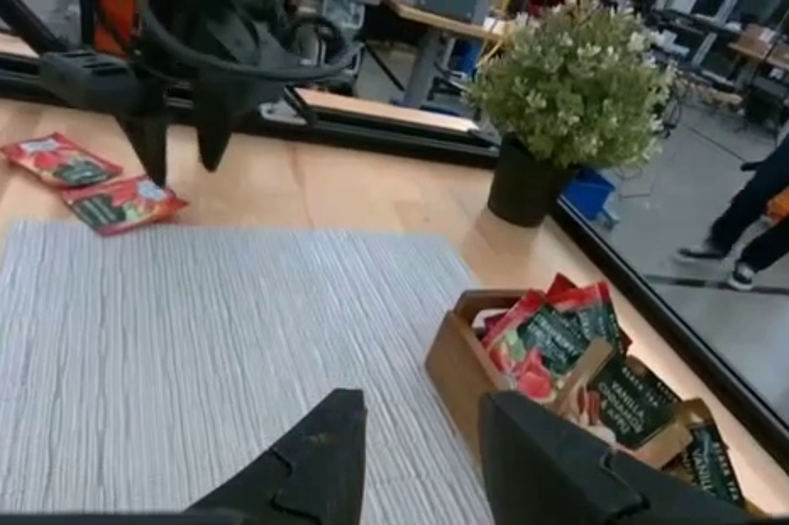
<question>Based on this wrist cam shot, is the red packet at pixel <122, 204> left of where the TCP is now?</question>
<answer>Yes.</answer>
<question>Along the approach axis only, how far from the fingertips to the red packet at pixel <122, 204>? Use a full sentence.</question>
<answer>The forward offset of the red packet at pixel <122, 204> from the gripper's fingertips along the approach axis is 33.1 cm.</answer>
